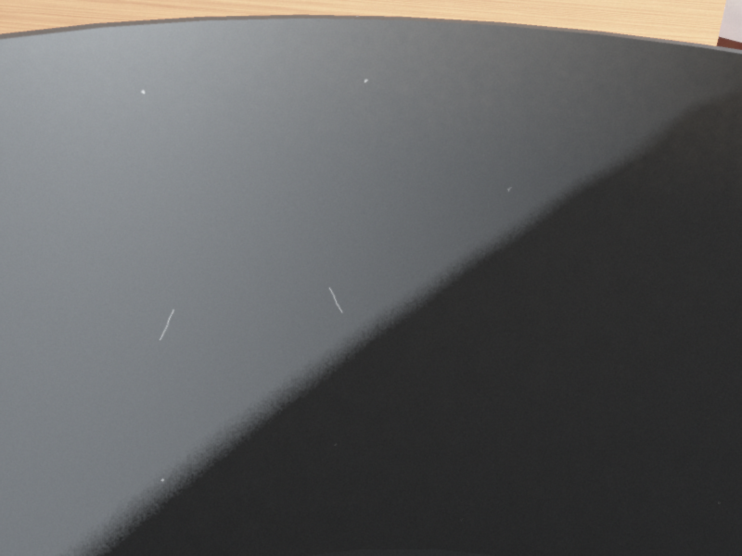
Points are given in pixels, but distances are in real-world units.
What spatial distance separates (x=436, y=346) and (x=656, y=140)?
5.7cm

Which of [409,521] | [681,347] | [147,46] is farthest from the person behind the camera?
[409,521]

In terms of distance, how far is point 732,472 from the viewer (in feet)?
0.650

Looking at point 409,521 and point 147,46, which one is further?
point 409,521

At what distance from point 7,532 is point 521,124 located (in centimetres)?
11.2

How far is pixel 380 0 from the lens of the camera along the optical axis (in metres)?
0.795

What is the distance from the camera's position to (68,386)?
17.4 cm

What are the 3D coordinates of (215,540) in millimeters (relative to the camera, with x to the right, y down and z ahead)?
(-31, 52, 208)

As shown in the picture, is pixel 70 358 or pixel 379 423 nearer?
pixel 70 358

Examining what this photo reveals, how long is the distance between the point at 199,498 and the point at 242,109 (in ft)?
0.251

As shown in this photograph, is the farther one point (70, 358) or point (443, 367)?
point (443, 367)

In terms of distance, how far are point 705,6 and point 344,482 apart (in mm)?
770

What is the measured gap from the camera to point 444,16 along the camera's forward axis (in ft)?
2.491

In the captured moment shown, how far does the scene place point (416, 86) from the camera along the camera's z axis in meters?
0.182

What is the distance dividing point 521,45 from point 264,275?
6.1 cm

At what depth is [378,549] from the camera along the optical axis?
0.731 feet

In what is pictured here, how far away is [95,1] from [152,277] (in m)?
0.592

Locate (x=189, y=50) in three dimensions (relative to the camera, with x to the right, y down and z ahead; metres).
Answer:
(-0.029, -0.036, 0.166)

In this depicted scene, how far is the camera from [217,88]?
17.1 centimetres

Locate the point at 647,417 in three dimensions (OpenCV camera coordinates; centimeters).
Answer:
(5.3, 2.7, 20.3)

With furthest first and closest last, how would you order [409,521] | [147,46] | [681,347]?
[409,521]
[681,347]
[147,46]

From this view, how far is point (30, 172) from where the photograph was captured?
156 mm

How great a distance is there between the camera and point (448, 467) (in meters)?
0.216
